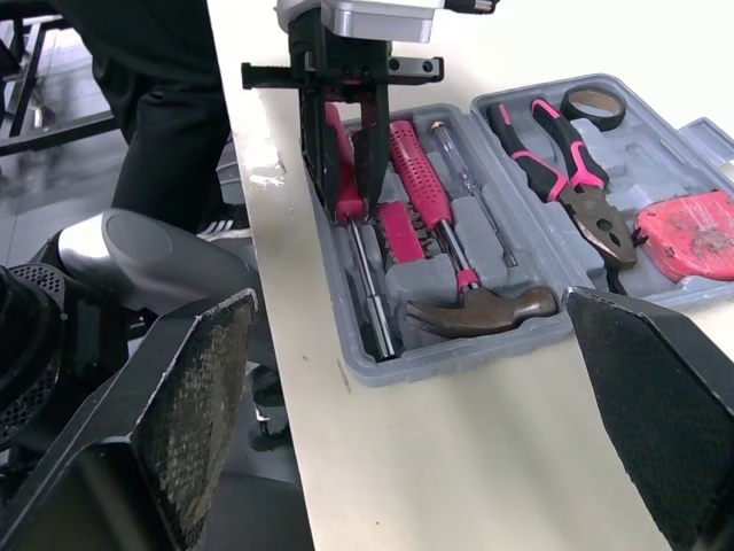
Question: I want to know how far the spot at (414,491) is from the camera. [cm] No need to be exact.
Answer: ~19 cm.

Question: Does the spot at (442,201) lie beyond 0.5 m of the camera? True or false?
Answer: False.

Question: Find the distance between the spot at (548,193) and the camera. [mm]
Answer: ~270 mm.

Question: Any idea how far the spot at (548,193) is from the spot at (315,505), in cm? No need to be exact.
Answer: ~21 cm.

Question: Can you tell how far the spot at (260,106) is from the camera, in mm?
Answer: ~378 mm.

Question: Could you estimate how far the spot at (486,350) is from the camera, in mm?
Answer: ~210 mm.

